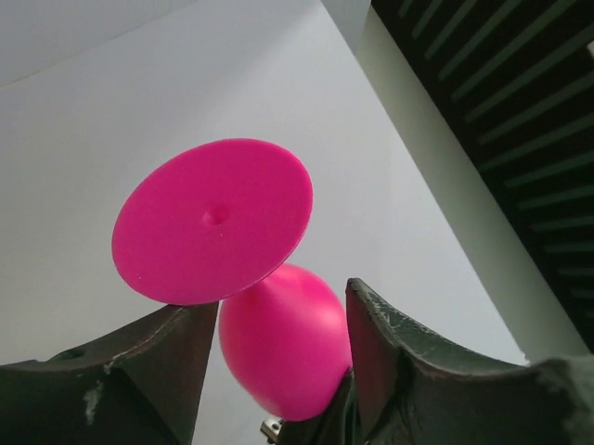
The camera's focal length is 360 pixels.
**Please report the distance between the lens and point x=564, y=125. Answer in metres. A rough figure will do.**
Roughly 1.68 metres

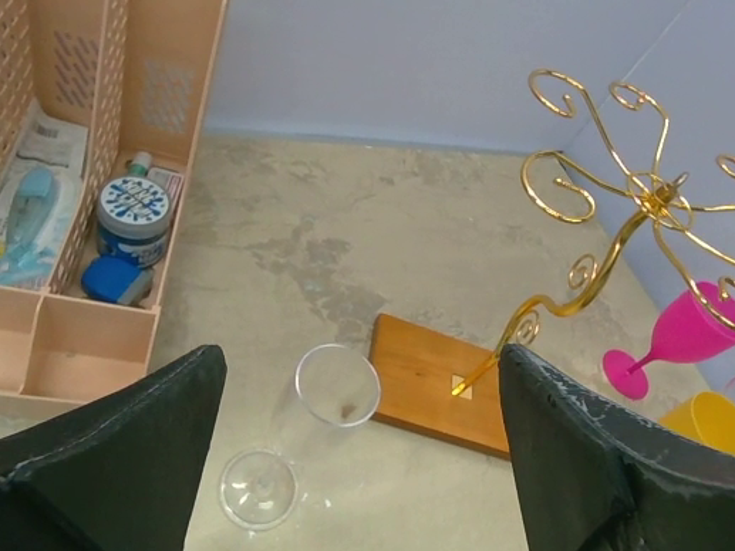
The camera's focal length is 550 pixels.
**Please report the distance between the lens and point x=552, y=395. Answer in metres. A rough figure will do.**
Roughly 0.10 metres

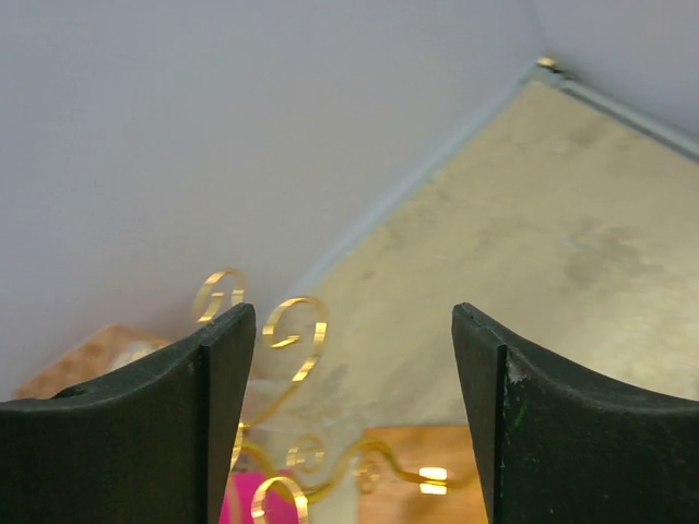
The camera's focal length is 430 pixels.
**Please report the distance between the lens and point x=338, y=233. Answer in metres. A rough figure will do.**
Roughly 0.77 metres

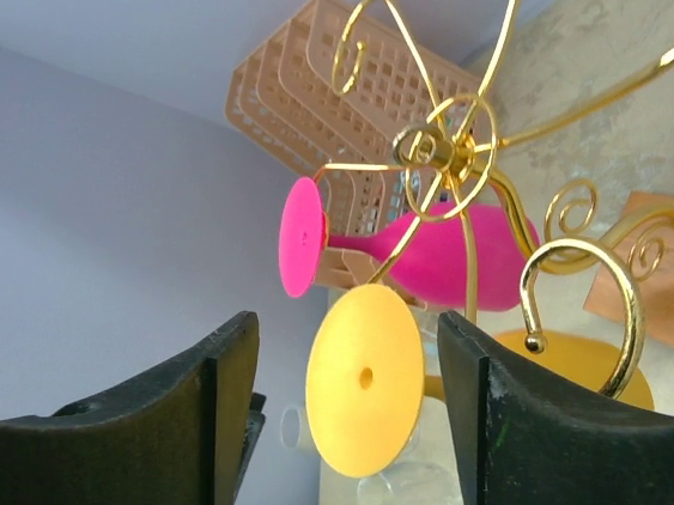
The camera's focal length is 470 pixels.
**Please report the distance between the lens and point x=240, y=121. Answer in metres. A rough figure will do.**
Roughly 0.80 metres

